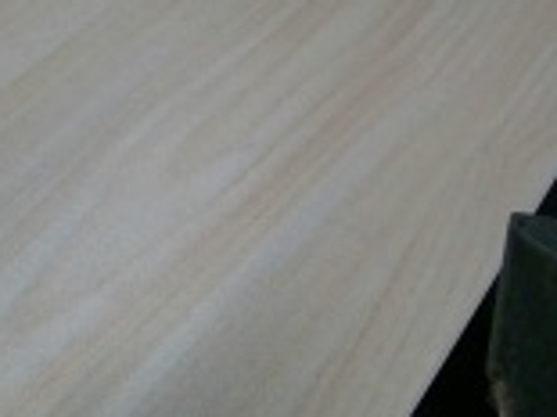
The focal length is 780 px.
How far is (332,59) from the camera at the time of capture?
0.201 metres

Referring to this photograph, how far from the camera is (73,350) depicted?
0.463ft

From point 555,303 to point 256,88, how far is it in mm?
113

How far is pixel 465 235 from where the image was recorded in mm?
180

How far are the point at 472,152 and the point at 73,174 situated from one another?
94 mm

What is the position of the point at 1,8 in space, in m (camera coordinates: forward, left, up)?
(0.184, 0.068, 0.049)

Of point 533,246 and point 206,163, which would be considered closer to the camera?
point 533,246

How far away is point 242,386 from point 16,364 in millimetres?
42

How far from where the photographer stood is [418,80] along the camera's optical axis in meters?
0.204

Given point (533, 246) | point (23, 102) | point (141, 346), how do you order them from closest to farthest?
point (533, 246) → point (141, 346) → point (23, 102)

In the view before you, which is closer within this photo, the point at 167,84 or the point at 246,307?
the point at 246,307

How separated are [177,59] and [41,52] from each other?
1.30 inches

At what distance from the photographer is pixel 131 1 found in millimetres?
196

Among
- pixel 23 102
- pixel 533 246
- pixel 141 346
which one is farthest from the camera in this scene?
pixel 23 102

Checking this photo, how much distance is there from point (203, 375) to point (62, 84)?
76 millimetres

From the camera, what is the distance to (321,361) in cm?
15.3

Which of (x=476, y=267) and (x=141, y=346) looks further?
(x=476, y=267)

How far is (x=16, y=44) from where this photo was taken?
0.585ft

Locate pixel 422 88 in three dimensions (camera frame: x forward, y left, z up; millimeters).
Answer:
(202, -35, 30)

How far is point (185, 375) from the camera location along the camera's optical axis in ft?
0.474

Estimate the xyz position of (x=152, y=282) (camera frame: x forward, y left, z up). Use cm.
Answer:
(15.3, 2.5, -1.5)

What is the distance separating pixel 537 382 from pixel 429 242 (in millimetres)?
85

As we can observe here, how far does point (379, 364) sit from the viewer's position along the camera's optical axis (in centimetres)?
15.6
